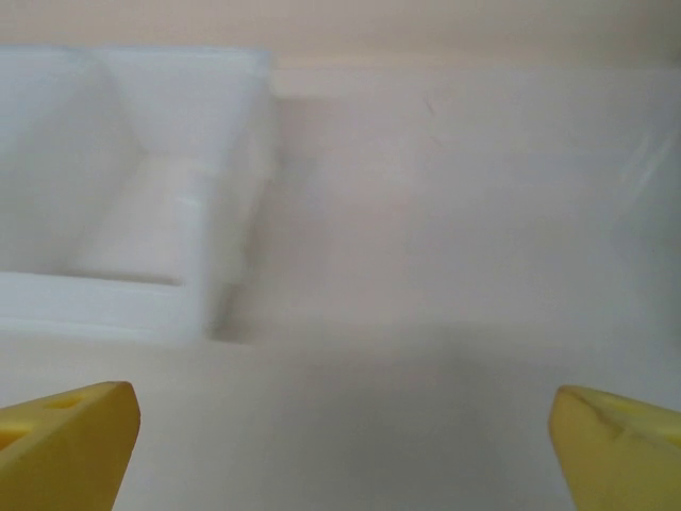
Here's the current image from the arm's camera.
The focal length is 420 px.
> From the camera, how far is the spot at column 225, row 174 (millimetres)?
190 mm.
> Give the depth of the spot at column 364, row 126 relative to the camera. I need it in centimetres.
34.3 cm.
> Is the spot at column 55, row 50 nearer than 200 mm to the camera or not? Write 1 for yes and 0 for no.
0
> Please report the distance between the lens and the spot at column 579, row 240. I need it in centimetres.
25.1 cm.
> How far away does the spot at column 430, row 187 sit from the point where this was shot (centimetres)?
28.8 cm.
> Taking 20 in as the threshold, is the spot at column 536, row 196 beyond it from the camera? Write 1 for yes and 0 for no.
0
